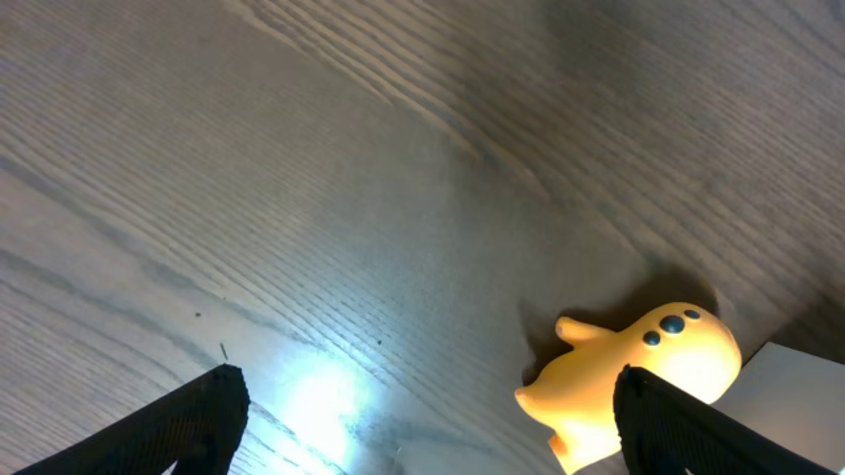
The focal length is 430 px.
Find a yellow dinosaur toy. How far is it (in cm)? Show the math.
Location: (679, 343)
Opposite edges: (529, 415), (716, 318)
Span in the image = sqrt((716 - 529)^2 + (415 - 318)^2) = 211 px
Actual span: about 13.0 cm
Distance = focal length * actual span / span in the image = 430 * 13.0 / 211 = 26.5 cm
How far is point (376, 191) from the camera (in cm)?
32.0
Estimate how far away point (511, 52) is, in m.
0.319
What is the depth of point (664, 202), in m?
0.318
